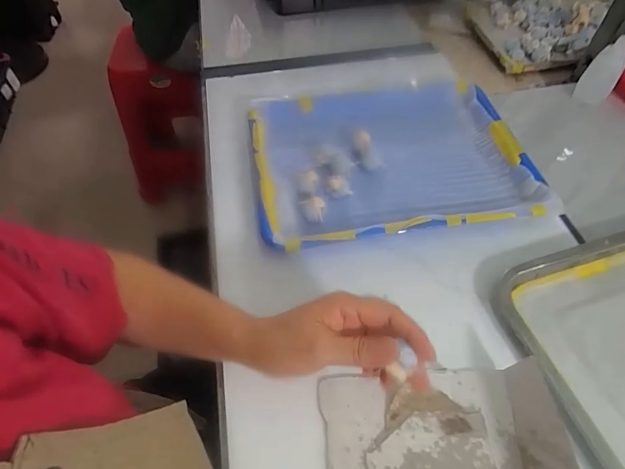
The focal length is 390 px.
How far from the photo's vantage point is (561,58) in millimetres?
613

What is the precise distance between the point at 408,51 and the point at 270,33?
1.056ft

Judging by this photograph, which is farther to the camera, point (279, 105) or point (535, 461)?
point (279, 105)

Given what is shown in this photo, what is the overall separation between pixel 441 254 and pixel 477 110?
252 mm

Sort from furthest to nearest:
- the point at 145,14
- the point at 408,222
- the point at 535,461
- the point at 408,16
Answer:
1. the point at 145,14
2. the point at 408,16
3. the point at 408,222
4. the point at 535,461

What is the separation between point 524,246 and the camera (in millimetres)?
436

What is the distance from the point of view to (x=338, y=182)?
462 mm

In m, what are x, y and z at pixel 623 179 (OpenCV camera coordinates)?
(0.395, -0.069, 0.493)

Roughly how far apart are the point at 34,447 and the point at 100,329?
13.4cm

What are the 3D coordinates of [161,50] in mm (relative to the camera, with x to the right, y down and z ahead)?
(-427, -520, 1098)

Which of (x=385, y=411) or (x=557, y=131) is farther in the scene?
(x=557, y=131)

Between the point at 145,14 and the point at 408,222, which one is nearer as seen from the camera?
the point at 408,222

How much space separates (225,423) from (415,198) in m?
0.32

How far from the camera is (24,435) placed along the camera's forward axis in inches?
7.28

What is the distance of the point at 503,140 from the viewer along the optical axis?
504mm

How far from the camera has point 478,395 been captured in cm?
34.3

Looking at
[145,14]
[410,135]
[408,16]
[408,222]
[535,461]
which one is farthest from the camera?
[145,14]

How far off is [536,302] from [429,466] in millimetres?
194

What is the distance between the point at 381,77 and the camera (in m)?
0.67

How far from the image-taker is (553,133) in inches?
21.17

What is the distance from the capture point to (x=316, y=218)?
1.446 ft

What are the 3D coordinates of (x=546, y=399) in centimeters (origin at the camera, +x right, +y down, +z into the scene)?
(18.3, 12.9, 30.4)

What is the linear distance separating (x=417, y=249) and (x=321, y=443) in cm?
21.9
